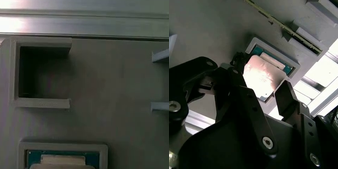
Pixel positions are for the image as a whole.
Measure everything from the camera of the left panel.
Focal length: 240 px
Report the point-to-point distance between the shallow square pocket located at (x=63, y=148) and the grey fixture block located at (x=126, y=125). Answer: 1.9 inches
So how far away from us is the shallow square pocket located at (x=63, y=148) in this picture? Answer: 6.0 inches
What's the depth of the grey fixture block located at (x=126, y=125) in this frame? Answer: 6.8 inches
